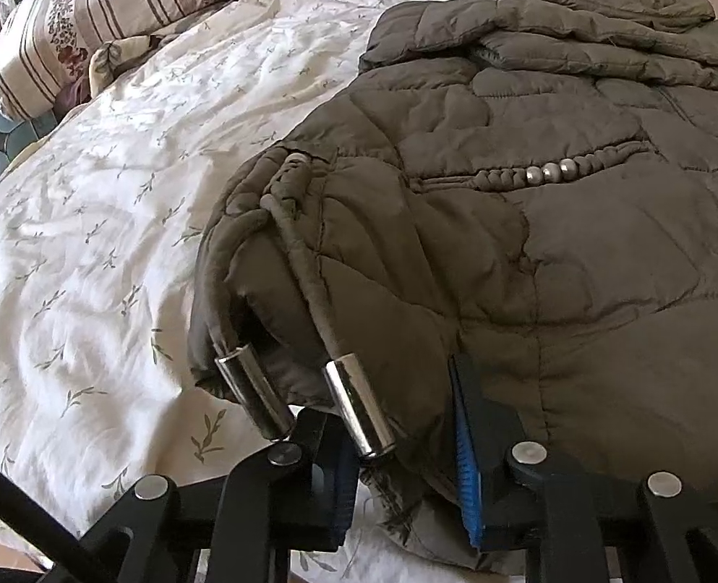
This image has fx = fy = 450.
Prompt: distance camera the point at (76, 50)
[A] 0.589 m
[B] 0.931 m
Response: [A] 0.589 m

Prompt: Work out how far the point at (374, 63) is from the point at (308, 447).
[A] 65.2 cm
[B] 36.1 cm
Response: [B] 36.1 cm

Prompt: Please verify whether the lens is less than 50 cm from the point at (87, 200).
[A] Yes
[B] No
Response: [A] Yes

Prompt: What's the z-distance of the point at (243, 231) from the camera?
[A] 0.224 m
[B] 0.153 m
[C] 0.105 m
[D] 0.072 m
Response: [C] 0.105 m

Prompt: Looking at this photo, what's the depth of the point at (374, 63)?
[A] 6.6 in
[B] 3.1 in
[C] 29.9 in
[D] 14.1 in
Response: [D] 14.1 in

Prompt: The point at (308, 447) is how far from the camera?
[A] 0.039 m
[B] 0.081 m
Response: [B] 0.081 m

